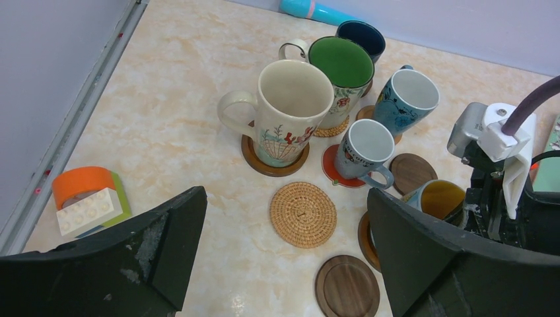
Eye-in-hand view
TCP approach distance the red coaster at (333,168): 21 centimetres
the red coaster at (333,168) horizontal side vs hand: right
